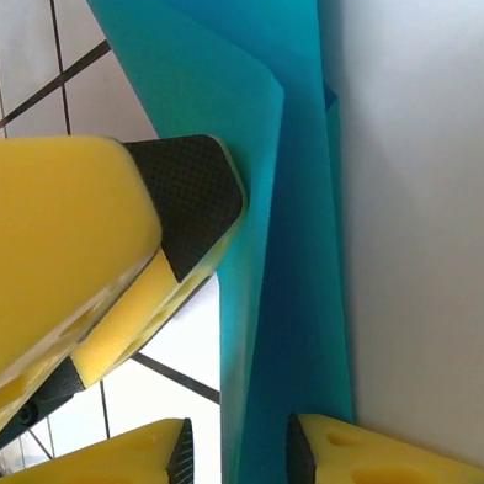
Q: the depth at the teal paper at (205, 35)?
(1) 157 millimetres
(2) 90 millimetres
(3) 52 millimetres
(4) 30 millimetres
A: (2) 90 millimetres
Q: Should the gripper go up or down in the onboard camera view so it's aimed squarely at the teal paper at (205, 35)?
(1) up
(2) down
A: (1) up
Q: side-to-side offset of the teal paper at (205, 35) from fingertips
A rough figure will do.
A: 7 millimetres left.
